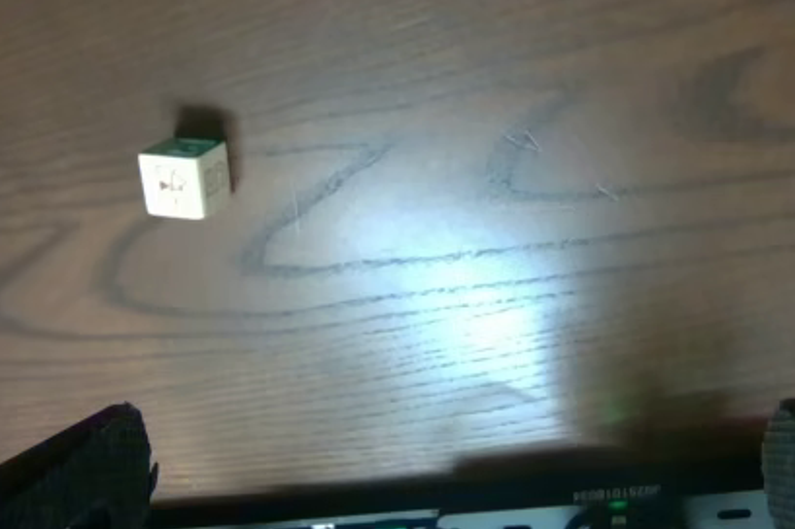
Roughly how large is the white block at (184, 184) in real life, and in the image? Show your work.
Actual size ≈ 3.8 cm
Opposite edges: (184, 139), (184, 218)
Apparent size = 218 − 139 = 79 px
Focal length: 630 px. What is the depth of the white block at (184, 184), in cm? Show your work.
Depth = focal length × actual size ÷ apparent size = 630 × 3.8 ÷ 79 = 30.3 cm
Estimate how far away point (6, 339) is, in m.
0.393
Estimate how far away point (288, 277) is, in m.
0.336
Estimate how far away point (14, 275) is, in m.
0.371
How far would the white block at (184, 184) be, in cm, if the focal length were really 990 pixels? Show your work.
Depth = focal length × actual size ÷ apparent size = 990 × 3.8 ÷ 79 = 47.6 cm
